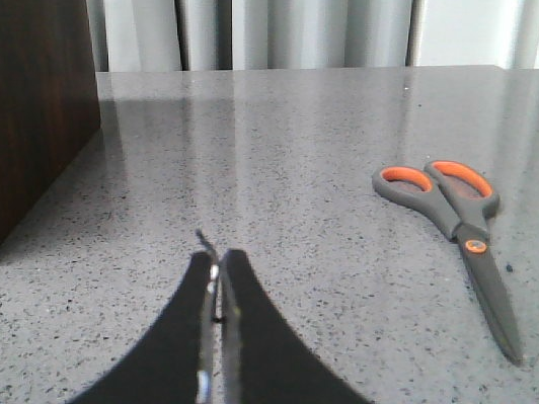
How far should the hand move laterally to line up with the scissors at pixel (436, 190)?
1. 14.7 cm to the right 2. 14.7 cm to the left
1
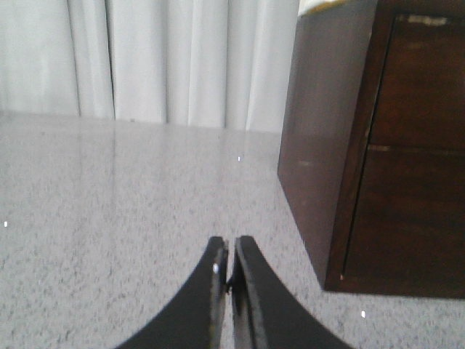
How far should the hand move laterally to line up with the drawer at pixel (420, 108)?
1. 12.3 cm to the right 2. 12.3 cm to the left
1
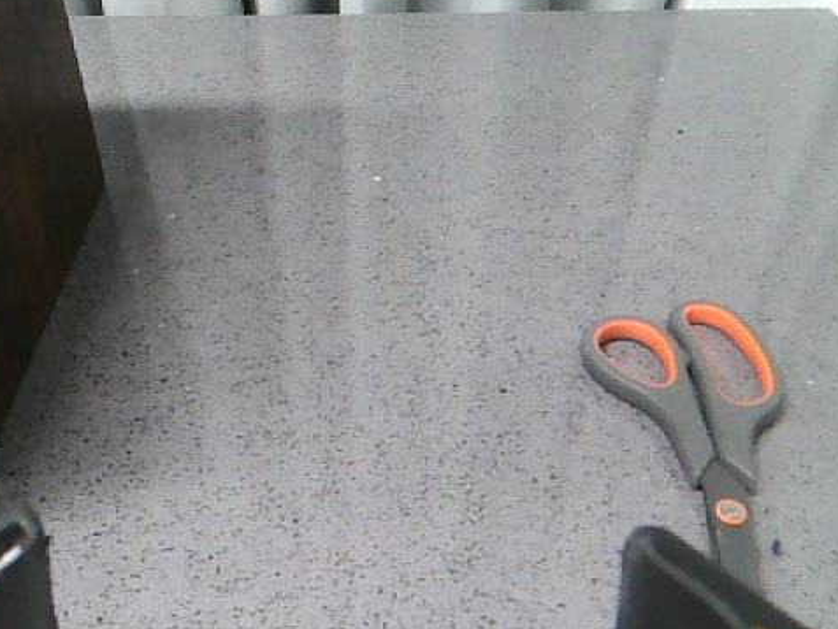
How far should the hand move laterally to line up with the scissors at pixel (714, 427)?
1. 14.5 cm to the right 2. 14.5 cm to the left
1
